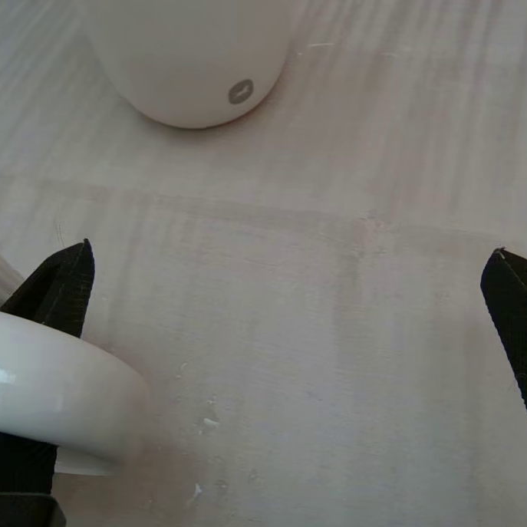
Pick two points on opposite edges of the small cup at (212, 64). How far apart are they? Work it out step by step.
Real size ≈ 6.6 cm
Edges: (101, 64), (283, 64)
Size in pixels = 283 - 101 = 182 px
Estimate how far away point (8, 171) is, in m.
0.183
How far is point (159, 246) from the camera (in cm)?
16.7
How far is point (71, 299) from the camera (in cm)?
9.8
